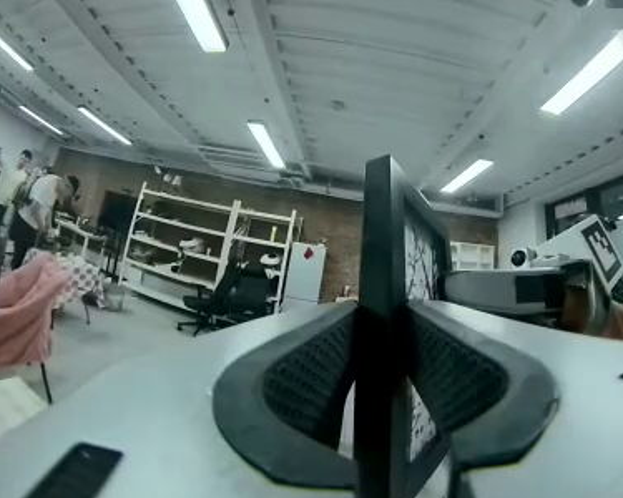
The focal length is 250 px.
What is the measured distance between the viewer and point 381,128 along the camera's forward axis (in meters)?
2.628

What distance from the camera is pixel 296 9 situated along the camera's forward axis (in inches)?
50.76

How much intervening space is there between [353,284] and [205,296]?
94.90 inches

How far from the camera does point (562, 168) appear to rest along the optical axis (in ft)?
7.780

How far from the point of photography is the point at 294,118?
2726 millimetres

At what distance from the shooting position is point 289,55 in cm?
178.7

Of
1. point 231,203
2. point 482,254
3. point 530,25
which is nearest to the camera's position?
point 530,25

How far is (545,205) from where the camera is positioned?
3116 mm

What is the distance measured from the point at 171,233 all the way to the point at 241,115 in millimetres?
2655

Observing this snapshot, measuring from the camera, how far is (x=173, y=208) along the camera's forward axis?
4624mm

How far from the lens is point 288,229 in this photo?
4.382m

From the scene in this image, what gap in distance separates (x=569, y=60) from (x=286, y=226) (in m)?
4.331

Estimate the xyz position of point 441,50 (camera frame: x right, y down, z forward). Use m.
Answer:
(0.908, -1.452, 1.297)

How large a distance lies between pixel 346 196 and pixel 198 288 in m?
2.882

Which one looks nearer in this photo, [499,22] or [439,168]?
[499,22]

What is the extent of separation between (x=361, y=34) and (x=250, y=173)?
3613 millimetres

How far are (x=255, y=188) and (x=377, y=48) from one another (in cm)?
373.4

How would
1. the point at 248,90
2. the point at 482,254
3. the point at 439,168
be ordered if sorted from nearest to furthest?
the point at 248,90 → the point at 439,168 → the point at 482,254

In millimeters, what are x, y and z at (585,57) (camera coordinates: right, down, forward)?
(1955, -1302, 757)

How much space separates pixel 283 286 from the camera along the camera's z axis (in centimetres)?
414.8

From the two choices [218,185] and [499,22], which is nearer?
[499,22]

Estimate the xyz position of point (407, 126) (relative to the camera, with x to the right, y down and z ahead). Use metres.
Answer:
(1.060, -1.366, 2.449)

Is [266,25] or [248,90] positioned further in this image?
[248,90]
